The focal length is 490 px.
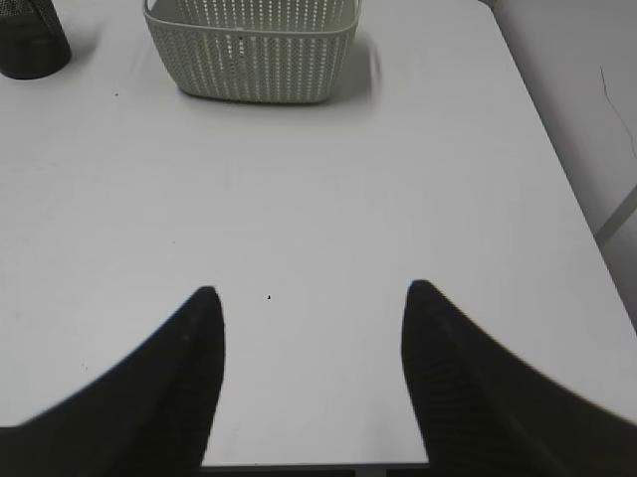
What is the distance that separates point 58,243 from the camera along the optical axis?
1.299 feet

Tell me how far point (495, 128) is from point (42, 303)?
0.43 metres

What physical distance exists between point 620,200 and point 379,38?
0.32 metres

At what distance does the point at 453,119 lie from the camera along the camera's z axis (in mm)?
506

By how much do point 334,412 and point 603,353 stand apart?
20.0 cm

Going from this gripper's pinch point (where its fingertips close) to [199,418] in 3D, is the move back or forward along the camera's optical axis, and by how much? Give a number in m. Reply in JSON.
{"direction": "back", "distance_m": 0.023}

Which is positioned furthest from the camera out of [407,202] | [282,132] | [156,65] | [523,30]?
[523,30]

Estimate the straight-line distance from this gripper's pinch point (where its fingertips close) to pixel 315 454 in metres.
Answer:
0.22

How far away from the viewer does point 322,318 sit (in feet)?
1.19

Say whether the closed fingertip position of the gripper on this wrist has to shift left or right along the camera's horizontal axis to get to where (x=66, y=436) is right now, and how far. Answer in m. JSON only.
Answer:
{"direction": "left", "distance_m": 0.032}

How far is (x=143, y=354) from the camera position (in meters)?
0.09

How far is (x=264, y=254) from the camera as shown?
0.40 m

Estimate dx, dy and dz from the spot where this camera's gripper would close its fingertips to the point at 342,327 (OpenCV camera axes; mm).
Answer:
(17, 54, 239)

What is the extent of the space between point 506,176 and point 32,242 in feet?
1.36

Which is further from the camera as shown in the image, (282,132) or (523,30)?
(523,30)

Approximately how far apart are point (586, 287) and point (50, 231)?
17.06 inches

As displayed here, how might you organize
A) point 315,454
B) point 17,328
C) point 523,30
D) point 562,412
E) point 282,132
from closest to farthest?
1. point 562,412
2. point 315,454
3. point 17,328
4. point 282,132
5. point 523,30

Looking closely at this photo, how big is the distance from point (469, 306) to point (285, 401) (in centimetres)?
15.5

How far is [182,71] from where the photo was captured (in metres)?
0.48

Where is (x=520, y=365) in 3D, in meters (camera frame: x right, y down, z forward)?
(0.034, 0.025, 0.083)

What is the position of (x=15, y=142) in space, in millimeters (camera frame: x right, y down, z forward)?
(-287, -73, 463)

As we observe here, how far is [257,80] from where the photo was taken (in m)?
0.48

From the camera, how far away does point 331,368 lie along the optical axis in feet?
1.12

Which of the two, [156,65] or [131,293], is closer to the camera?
[131,293]

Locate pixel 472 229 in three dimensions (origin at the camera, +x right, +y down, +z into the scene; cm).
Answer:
(13.0, 0.8, 42.0)

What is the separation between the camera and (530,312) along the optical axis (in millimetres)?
373

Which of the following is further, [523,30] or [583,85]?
[523,30]
